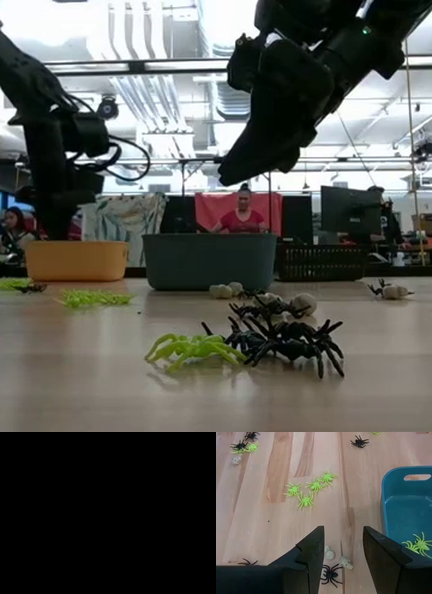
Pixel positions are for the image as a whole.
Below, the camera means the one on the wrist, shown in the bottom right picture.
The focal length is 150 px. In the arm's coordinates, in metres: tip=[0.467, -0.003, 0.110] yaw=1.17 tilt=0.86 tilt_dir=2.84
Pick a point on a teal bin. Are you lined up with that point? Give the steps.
Teal bin: at (426, 478)
Spot straight below the gripper: (349, 559)
Error right in the picture ≈ 0.111 m
Error up in the picture ≈ 0.098 m
Picture right, in the arm's axes = (cos(yaw), sin(yaw)) = (cos(1.17), sin(1.17)) = (0.390, 0.921)
Picture up, in the arm's axes = (-sin(yaw), cos(yaw)) = (-0.921, 0.390)
Move = error right * picture right + error up * picture up = 0.111 * (0.390, 0.921) + 0.098 * (-0.921, 0.390) = (-0.047, 0.140) m
New position = tip + move = (0.467, -0.003) + (-0.047, 0.140) = (0.420, 0.137) m
Distance to move = sqrt((-0.047)^2 + 0.140^2) = 0.148 m
Lined up (within 0.02 m)? 0.148 >= 0.02, so no
